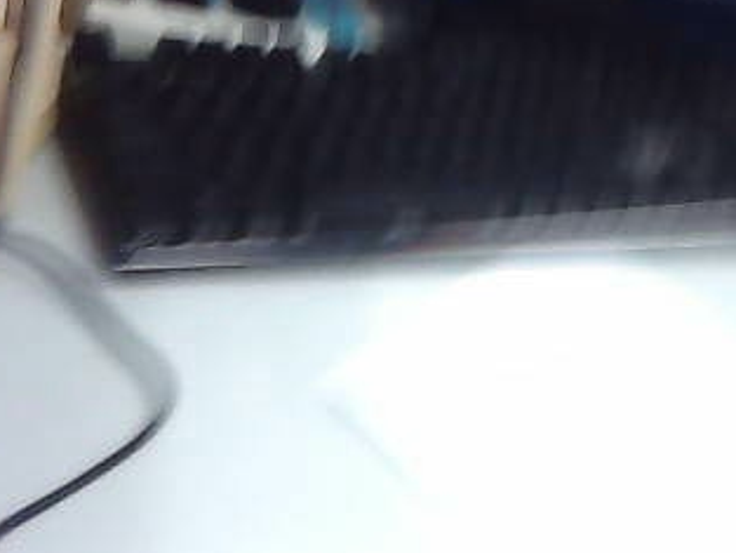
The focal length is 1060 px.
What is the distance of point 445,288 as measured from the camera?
51.6 centimetres

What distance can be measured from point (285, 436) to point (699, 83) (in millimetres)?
393

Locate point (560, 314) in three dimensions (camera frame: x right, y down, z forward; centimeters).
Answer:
(9.6, 1.9, 52.7)

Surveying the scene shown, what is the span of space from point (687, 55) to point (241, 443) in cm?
43.1

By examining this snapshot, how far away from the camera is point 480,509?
16.62 inches

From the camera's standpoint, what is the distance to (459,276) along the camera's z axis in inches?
20.73

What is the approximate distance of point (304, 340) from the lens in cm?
46.4

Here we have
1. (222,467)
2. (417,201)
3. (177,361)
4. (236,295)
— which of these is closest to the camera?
(222,467)

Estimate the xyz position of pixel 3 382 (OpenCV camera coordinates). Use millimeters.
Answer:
(-128, 37, 407)

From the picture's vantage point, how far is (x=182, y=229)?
1.501ft

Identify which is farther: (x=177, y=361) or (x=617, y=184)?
(x=617, y=184)

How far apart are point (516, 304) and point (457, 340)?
46 mm

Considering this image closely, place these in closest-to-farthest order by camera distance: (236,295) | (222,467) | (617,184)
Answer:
(222,467) < (236,295) < (617,184)

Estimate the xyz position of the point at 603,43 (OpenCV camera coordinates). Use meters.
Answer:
(0.148, -0.148, 0.659)

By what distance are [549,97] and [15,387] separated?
32.9 cm

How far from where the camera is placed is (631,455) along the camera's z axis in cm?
46.8

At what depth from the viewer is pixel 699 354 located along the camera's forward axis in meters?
0.535

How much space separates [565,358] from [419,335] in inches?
2.91

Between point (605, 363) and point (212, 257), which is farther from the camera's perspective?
point (605, 363)

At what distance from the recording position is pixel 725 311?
571 mm

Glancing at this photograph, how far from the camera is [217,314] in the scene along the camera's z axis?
0.461m

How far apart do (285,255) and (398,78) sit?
5.32 inches

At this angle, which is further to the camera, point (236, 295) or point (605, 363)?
point (605, 363)
